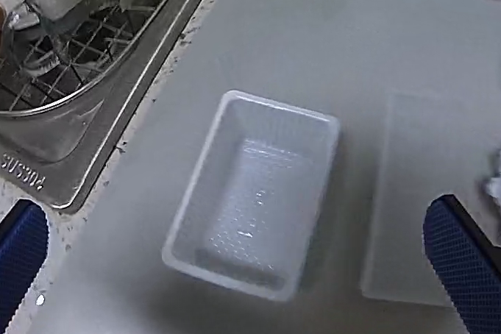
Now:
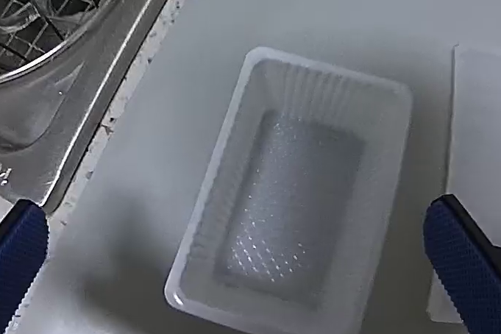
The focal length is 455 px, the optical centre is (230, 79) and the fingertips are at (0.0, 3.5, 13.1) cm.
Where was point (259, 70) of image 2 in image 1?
[231, 107]
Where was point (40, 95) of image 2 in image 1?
[66, 124]
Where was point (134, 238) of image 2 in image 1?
[138, 232]
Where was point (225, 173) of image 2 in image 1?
[204, 182]
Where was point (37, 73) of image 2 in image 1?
[64, 108]
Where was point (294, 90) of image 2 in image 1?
[257, 122]
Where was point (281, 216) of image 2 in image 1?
[246, 215]
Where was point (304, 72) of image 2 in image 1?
[264, 108]
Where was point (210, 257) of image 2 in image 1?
[192, 245]
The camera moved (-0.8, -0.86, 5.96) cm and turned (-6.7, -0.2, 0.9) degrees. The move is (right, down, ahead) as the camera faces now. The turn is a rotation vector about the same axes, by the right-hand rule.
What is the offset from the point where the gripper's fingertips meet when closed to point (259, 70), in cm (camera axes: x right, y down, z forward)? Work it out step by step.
In image 1: (231, 107)
Lens distortion: small
Corrected for the turn = (231, 107) rotated by (6.7, 0.2, -0.9) degrees = (233, 54)
Disparity in x = 233 - 259 = -26 px
Pixels from centre = 233 - 230 = 3 px
Depth = (focal length * move right - pixels from centre * move ahead) / disparity = (455 * (-0.8) - 3 * 5.96) / (-26) = (-364 - 17.88) / (-26) = -381.88 / (-26) = 14.7 cm
Right of the camera = (x - centre x) * depth / focal length = (259 - 230) * 14.7 / 455 = 0.9 cm
Down from the camera = (y - centre y) * depth / focal length = (70 - 79) * 14.7 / 455 = -0.3 cm
Offset = (right, down, depth) - fingertips = (0.9, -0.3, 14.7) - (0.0, 3.5, 13.1) = (0.9, -3.8, 1.6) cm
Is that point where the fingertips would close? no
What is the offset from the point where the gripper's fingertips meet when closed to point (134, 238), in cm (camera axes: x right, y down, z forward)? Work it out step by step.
In image 1: (138, 232)
Lens distortion: large, but it mostly cancels out here
Corrected for the turn = (138, 232) rotated by (6.7, 0.2, -0.9) degrees = (144, 176)
Disparity in y = 176 - 238 = -62 px
Pixels from centre = 176 - 79 = 97 px
Depth = (focal length * move down - pixels from centre * move ahead) / disparity = (455 * (-0.86) - 97 * 5.96) / (-62) = (-391.3 - 578.12) / (-62) = -969.42 / (-62) = 15.6 cm
Right of the camera ~ -3.5 cm
Down from the camera ~ 5.8 cm
Offset = (right, down, depth) - fingertips = (-3.5, 5.8, 15.6) - (0.0, 3.5, 13.1) = (-3.5, 2.3, 2.5) cm
Is that point where the fingertips would close? no
